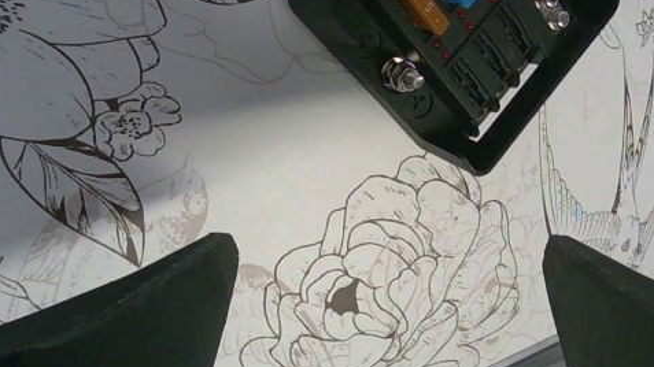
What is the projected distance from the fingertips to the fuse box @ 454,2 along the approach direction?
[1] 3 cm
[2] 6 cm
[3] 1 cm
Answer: [2] 6 cm
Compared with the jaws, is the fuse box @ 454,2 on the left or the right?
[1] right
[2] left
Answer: [1] right
